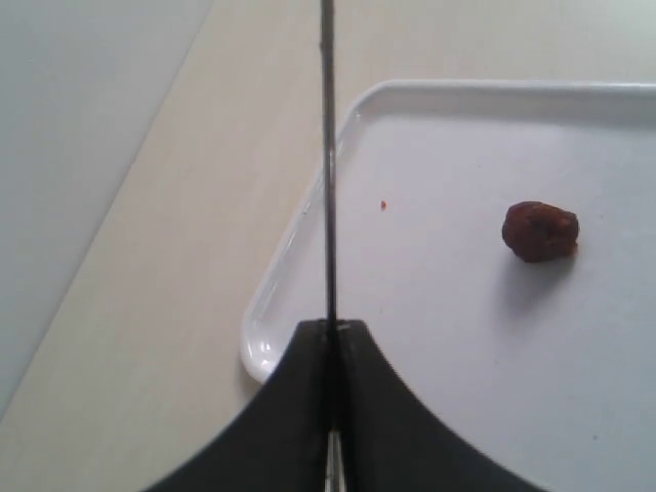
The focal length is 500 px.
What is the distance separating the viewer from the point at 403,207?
0.911 ft

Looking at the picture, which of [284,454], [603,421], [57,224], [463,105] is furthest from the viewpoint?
[57,224]

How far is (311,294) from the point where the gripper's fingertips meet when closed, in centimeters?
16.5

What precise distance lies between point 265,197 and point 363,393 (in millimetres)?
264

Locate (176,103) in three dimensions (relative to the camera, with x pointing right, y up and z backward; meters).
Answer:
(-0.134, 0.108, -0.454)

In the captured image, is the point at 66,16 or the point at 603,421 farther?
the point at 66,16

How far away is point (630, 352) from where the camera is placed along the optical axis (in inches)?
7.62

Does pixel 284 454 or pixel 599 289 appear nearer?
pixel 284 454

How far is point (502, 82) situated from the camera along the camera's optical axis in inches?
10.89

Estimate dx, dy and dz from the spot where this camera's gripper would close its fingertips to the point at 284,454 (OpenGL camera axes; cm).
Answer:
(-0.7, 0.2, 5.4)

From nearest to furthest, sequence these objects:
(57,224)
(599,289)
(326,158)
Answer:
1. (599,289)
2. (326,158)
3. (57,224)

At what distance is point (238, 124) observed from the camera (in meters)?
0.393

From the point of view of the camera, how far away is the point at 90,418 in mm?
331

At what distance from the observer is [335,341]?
103 millimetres

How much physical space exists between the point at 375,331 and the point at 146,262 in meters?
0.202

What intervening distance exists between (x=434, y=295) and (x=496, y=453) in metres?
0.072

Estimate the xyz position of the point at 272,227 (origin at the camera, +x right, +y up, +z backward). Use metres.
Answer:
(-0.035, -0.002, -0.324)

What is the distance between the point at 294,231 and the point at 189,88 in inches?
8.74

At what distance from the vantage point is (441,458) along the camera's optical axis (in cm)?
6.5

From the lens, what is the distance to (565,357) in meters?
0.204

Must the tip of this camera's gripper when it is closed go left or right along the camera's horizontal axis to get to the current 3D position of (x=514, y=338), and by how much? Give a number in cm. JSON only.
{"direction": "right", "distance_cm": 7.9}

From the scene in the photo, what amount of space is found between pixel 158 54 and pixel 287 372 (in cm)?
42.9

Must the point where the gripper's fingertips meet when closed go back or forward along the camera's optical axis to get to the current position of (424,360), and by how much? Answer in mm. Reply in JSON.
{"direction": "forward", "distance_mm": 114}

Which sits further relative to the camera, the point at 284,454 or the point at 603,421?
the point at 603,421

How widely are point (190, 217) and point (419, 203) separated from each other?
0.592 feet

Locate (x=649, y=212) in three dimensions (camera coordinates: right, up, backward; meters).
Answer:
(0.134, 0.004, -0.212)

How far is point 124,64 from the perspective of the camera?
428 millimetres
